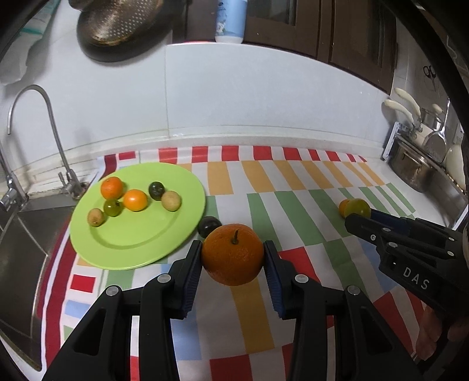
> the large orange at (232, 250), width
Close to 3.6 cm.
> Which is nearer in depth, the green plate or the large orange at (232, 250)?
The large orange is nearer the lens.
